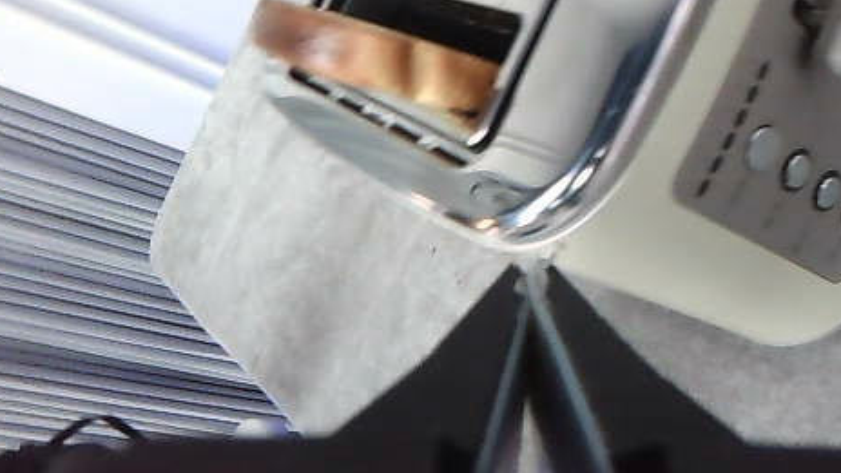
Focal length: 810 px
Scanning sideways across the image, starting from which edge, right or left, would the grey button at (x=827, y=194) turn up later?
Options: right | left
left
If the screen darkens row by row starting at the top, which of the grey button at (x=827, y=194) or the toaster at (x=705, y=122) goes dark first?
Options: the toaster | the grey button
the toaster
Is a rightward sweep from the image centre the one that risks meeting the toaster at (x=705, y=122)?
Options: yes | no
yes
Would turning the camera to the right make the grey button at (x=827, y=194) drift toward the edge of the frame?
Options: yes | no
no
